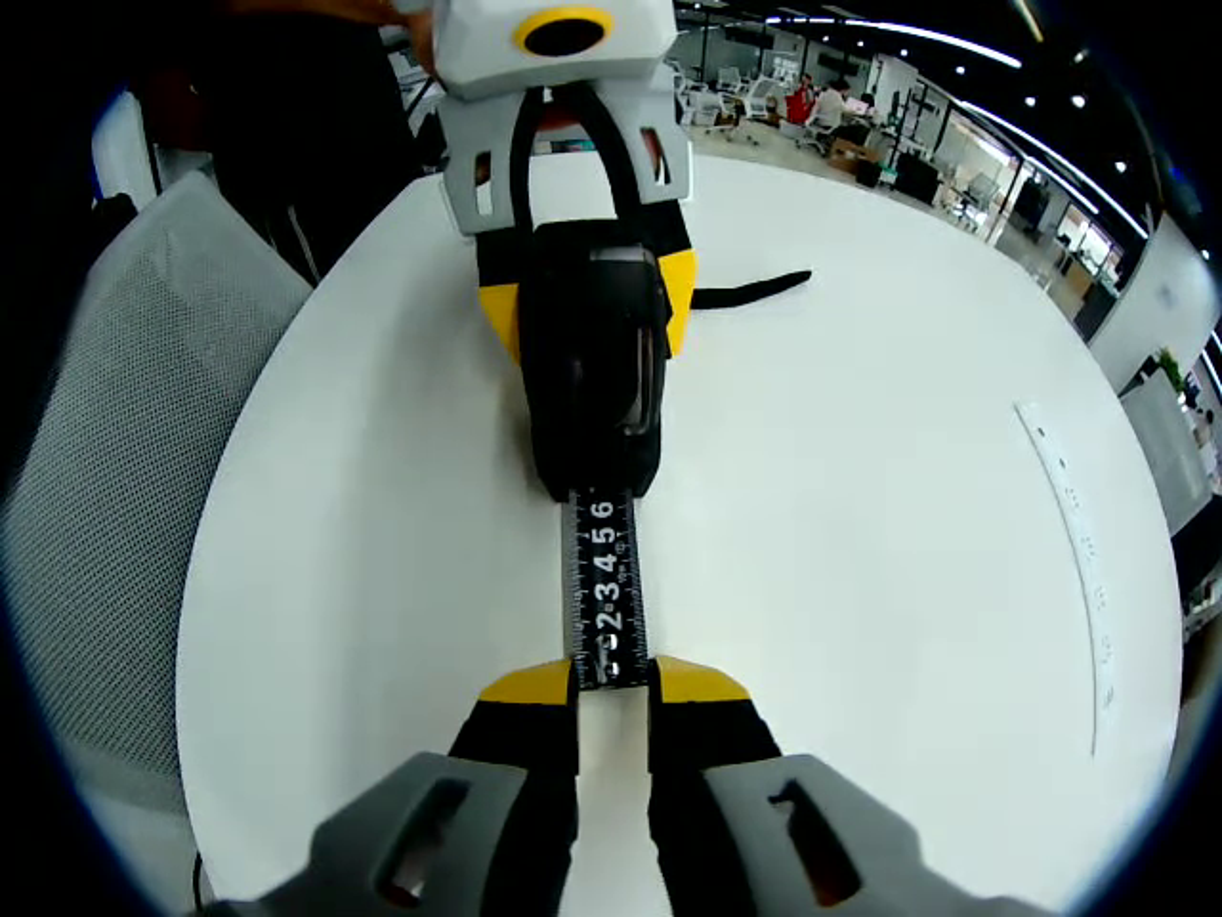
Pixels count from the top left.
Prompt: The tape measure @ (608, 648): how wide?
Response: That'd be about 2.4 cm.

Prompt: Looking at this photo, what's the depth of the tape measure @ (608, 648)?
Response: 11.0 cm, roughly.

